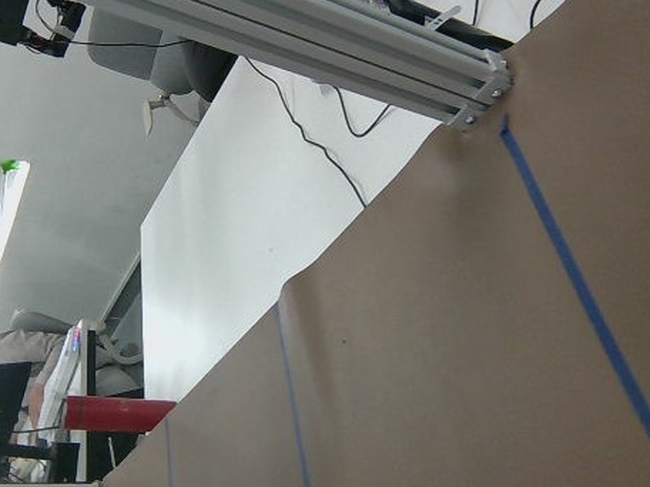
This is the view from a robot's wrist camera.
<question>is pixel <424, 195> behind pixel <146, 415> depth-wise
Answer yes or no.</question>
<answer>No</answer>
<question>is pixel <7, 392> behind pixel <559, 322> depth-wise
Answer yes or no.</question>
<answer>Yes</answer>
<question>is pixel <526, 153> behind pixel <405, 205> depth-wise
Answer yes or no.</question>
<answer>No</answer>
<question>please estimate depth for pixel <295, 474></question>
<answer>Somewhere near 0.752m.</answer>
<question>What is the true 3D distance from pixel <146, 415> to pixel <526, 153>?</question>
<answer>It comes to 0.993m.</answer>
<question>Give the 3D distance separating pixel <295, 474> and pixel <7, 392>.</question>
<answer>roughly 1.605m</answer>
